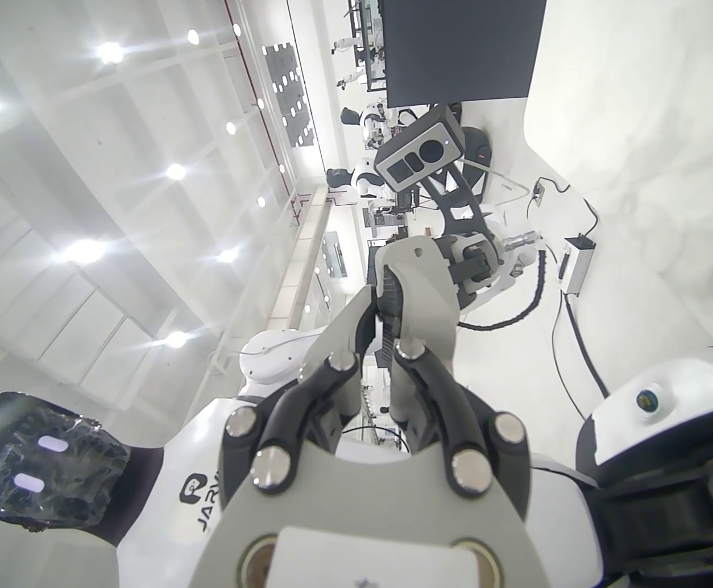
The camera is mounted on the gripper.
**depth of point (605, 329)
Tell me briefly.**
Approximately 1.10 meters.

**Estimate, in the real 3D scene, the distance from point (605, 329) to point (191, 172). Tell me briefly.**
Estimated: 5.41 meters.

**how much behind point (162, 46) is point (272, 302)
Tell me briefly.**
by 2.03 meters

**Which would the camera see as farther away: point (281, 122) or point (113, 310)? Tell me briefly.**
The farther one is point (281, 122).

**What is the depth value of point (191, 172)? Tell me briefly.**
Roughly 4.37 meters from the viewpoint.

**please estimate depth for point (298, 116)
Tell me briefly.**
About 5.62 meters from the camera.

